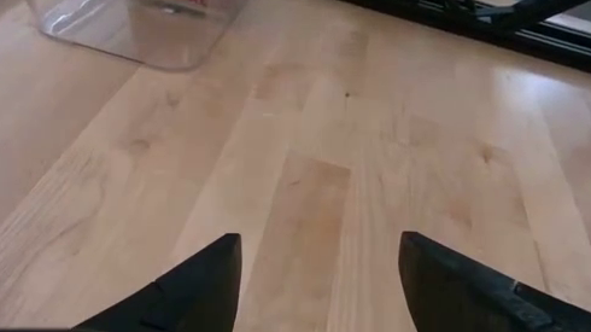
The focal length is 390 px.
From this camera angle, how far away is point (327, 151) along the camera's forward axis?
0.30m

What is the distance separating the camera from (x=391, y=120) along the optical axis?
1.127 ft

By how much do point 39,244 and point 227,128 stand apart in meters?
0.14

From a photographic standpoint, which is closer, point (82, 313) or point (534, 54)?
point (82, 313)

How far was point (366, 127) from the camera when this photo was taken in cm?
33.0

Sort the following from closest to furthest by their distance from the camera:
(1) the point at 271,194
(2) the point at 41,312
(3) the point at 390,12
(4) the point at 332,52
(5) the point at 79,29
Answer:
(2) the point at 41,312, (1) the point at 271,194, (5) the point at 79,29, (4) the point at 332,52, (3) the point at 390,12

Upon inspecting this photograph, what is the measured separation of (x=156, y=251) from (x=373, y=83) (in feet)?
0.83

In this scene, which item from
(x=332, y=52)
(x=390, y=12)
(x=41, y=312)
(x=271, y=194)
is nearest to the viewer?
(x=41, y=312)

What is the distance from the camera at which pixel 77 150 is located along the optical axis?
254mm

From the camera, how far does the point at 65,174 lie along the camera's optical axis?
0.24m

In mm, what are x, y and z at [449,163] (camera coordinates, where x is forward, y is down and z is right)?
(319, -2, 124)

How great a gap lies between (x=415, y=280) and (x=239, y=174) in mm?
188

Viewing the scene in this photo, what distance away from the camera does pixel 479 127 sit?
0.36 meters

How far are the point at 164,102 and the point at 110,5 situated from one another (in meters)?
0.15

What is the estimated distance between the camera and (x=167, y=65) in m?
0.33

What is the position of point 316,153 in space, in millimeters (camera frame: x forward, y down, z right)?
(296, -9, 16)

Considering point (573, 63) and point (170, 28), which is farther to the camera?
point (573, 63)

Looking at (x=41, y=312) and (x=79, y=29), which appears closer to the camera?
(x=41, y=312)

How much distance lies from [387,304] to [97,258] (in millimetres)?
164

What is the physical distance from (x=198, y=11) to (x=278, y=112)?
153mm

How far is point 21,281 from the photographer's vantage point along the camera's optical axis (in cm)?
18.9

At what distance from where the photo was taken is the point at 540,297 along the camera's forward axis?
0.223 ft

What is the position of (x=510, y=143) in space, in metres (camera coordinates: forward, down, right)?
(0.356, -0.020, 0.194)
